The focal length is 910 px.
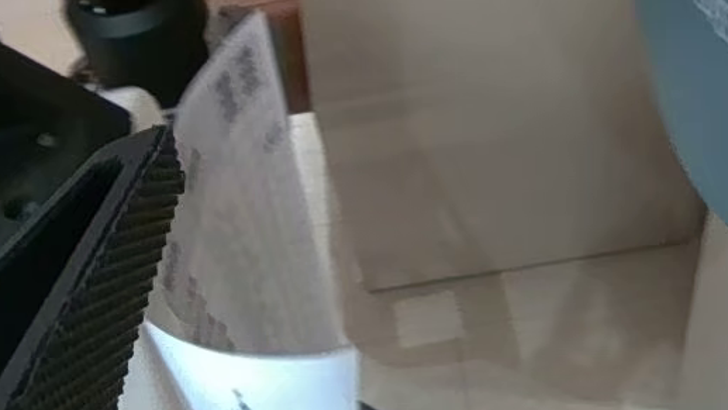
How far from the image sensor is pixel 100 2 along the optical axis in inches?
21.31

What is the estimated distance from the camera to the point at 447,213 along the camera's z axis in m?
1.068

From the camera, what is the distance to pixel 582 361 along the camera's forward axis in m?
1.046

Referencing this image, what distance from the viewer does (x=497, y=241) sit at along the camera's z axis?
1112 mm

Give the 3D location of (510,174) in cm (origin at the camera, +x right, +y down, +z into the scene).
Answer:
(16.4, -3.5, 102.6)

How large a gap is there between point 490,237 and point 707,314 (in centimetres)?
43.0

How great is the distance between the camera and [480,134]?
3.213 ft

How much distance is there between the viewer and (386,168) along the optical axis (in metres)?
1.012

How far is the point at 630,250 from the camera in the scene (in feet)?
3.679

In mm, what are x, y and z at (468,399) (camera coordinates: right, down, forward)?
(120, 229, 1063)

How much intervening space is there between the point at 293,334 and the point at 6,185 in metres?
0.162

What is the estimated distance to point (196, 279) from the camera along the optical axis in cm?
28.2

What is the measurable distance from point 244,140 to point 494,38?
23.58 inches

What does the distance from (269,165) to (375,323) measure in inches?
32.59

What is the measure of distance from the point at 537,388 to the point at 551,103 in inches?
13.09

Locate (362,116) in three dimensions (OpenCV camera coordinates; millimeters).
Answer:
(-3, -93, 953)

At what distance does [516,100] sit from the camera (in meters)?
0.949

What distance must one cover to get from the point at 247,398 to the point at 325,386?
0.020 metres
